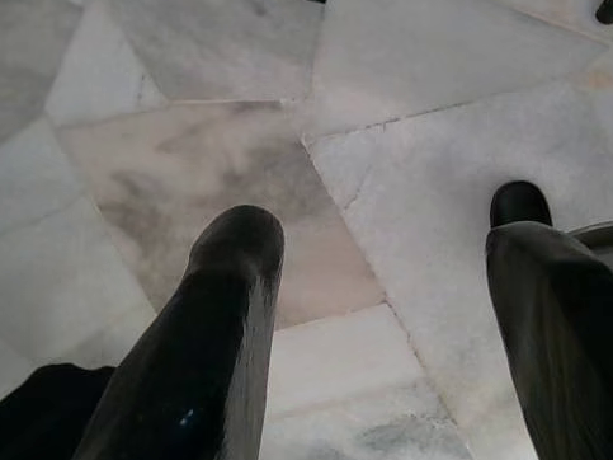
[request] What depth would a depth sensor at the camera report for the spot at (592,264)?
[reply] Approx. 72 mm
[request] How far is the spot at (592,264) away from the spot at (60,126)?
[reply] Approx. 826 mm
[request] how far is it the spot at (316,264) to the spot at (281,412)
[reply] Approx. 222 mm
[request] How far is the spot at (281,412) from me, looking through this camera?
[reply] Approx. 739 mm
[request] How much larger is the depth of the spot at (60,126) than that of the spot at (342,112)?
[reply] Approx. 129 mm
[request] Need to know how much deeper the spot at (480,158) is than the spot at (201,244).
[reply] Approx. 527 mm
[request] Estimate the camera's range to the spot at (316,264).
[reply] Approx. 688 mm
